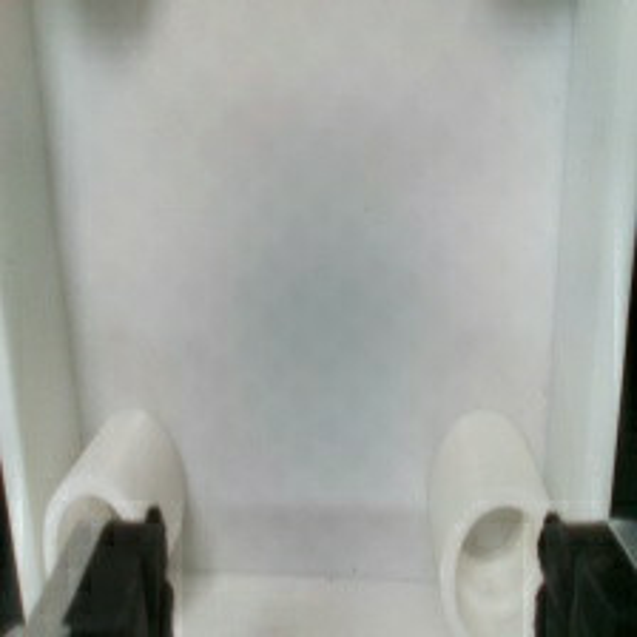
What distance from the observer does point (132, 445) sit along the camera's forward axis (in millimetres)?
136

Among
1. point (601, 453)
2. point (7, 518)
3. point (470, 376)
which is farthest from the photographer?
point (7, 518)

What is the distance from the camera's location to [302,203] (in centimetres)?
13.3

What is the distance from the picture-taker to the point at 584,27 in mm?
116

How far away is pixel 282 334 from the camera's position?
0.459 ft

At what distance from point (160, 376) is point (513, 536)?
0.371ft

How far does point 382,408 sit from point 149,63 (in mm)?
90

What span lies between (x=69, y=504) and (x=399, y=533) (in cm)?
9.9

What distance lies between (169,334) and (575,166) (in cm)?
12.1

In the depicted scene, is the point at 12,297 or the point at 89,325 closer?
the point at 12,297

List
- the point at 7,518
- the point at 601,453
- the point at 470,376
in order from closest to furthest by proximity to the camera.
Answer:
the point at 601,453 → the point at 470,376 → the point at 7,518

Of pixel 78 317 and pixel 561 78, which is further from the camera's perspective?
pixel 78 317

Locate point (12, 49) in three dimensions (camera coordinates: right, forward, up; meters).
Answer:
(-0.085, 0.122, 0.041)

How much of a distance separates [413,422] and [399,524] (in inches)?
0.80

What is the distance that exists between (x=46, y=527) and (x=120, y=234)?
51 mm

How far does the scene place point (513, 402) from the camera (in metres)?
0.138

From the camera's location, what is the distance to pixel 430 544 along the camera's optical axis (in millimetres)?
146

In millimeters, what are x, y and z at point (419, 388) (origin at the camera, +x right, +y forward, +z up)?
(30, 139, -13)

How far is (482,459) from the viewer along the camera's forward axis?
0.408 feet

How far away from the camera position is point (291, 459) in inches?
5.72

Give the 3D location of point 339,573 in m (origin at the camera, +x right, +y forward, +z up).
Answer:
(0.006, 0.150, -0.049)

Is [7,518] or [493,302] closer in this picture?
[493,302]

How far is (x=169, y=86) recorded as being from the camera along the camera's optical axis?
130 mm
